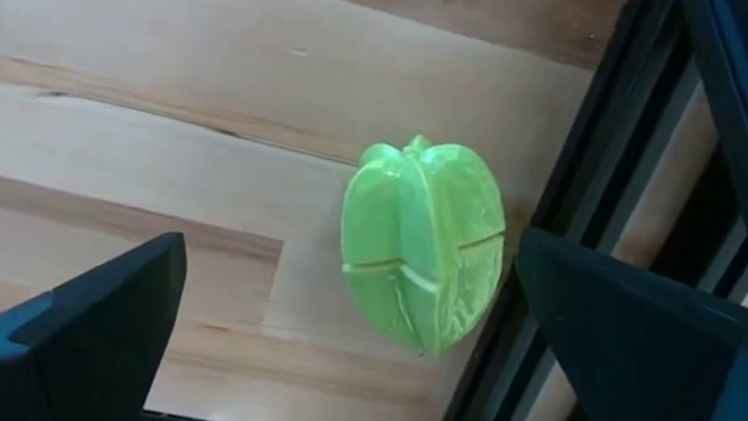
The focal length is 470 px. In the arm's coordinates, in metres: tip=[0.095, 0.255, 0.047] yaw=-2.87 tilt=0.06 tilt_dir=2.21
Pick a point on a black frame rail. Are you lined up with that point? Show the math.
Black frame rail: at (687, 36)
Spot straight below the gripper: (337, 157)
Gap right in the picture ≈ 0.099 m
Gap up in the picture ≈ 0.043 m
Picture right, in the arm's axes = (cos(yaw), sin(yaw)) = (cos(-2.87), sin(-2.87)) = (-0.963, -0.268)
Picture up, in the arm's axes = (-sin(yaw), cos(yaw)) = (0.268, -0.963)
Move = gap right · picture right + gap up · picture up = 0.099 · (-0.963, -0.268) + 0.043 · (0.268, -0.963) = (-0.084, -0.068) m
New position = tip + move = (0.095, 0.255) + (-0.084, -0.068) = (0.011, 0.187) m
Length of the move = √((-0.084)² + (-0.068)²) = 0.108 m
Lined up (within 0.02 m)? 0.108 ≥ 0.02, so no
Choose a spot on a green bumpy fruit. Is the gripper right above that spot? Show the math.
Green bumpy fruit: at (424, 217)
Spot straight below the gripper: (337, 157)
Gap right in the picture ≈ 0.022 m
Gap up in the picture ≈ -0.005 m
Picture right, in the arm's axes = (cos(yaw), sin(yaw)) = (cos(-2.87), sin(-2.87)) = (-0.963, -0.268)
Picture up, in the arm's axes = (-sin(yaw), cos(yaw)) = (0.268, -0.963)
Move = gap right · picture right + gap up · picture up = 0.022 · (-0.963, -0.268) + (-0.005) · (0.268, -0.963) = (-0.023, -0.001) m
New position = tip + move = (0.095, 0.255) + (-0.023, -0.001) = (0.072, 0.254) m
Length of the move = √((-0.023)² + (-0.001)²) = 0.023 m
Lined up (within 0.02 m)? 0.023 ≥ 0.02, so no
